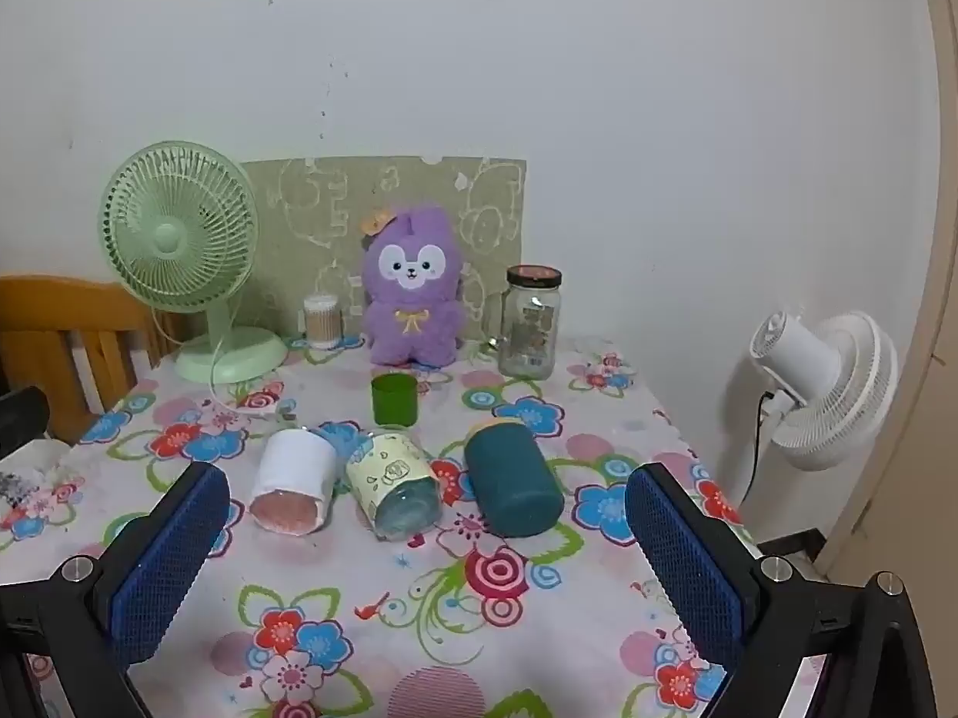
- In a horizontally mirrored copy of this shot, the green fan @ (177, 219) sits on which side of the green cup @ (395, 393), right or left? Format: JSON
- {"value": "right"}
- Is it false or true that the white fan @ (836, 372) lies on the side of the green cup @ (395, 393) opposite the right? Format: JSON
- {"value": "false"}
- After a left-right flip of the picture, where would the purple plush @ (412, 264) sit relative to the green fan @ (177, 219): right or left? Format: JSON
- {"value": "left"}
- In the camera's view, should the gripper head right or left to get from the white fan @ (836, 372) to the purple plush @ (412, 264)? Format: JSON
- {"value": "left"}
